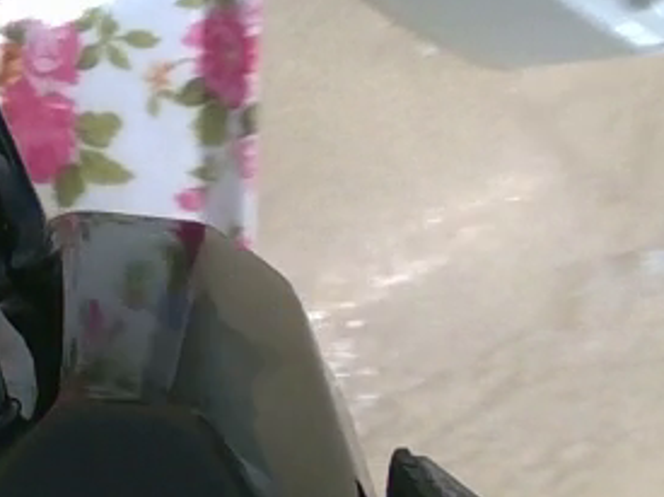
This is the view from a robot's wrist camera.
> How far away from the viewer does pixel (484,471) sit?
Approximately 335 millimetres.
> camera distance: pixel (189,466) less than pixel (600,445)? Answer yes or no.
Yes.
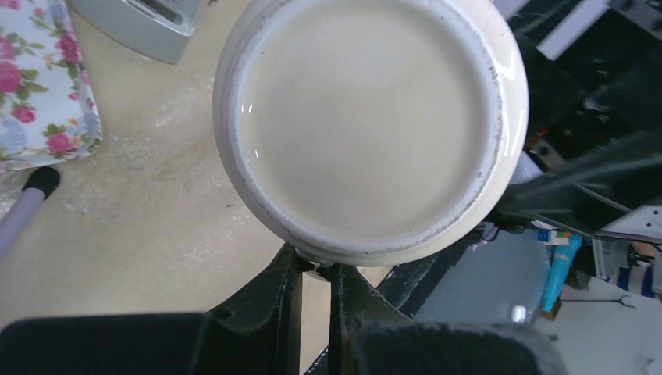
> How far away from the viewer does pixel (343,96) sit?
Approximately 98 millimetres.
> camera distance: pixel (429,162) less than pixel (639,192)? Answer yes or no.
Yes.
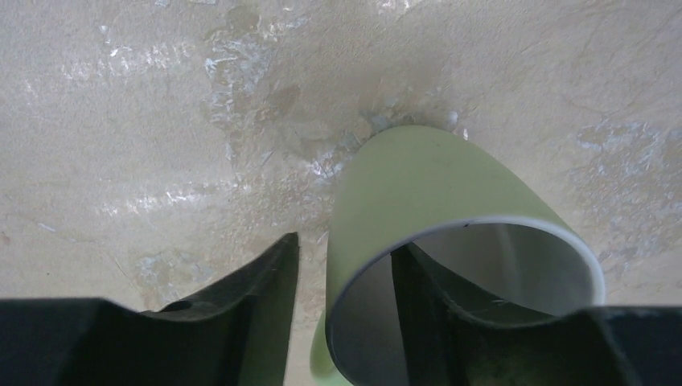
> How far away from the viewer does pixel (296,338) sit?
Approximately 255 millimetres.
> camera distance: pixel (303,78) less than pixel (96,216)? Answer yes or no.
Yes.
